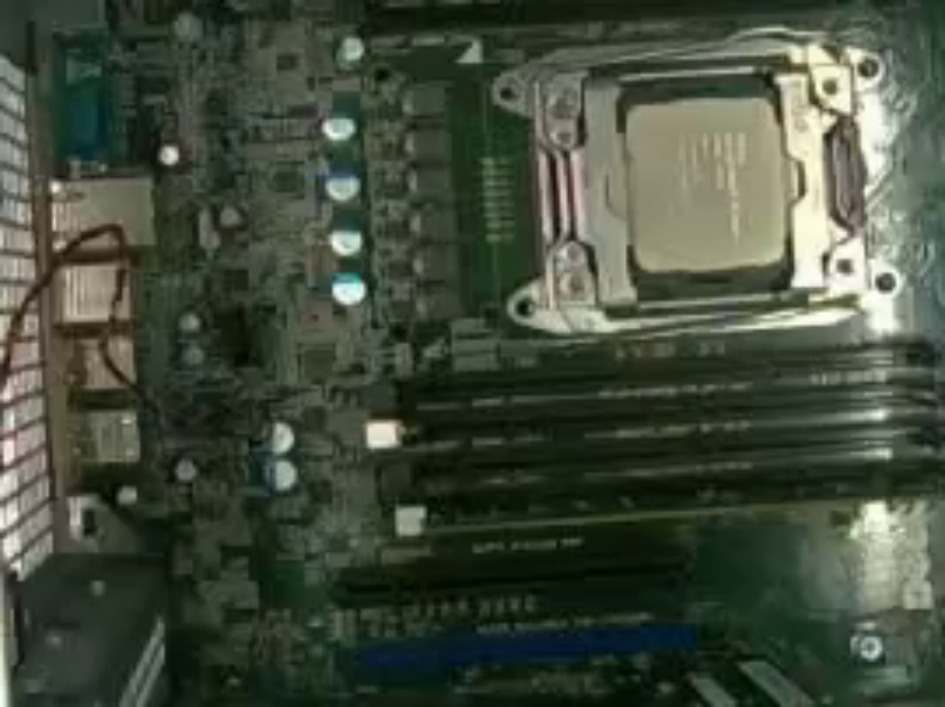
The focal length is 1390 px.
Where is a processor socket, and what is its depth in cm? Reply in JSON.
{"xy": [698, 166], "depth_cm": 35.2}
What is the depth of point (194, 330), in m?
0.34
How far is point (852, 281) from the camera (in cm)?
35.6
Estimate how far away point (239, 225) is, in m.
0.35
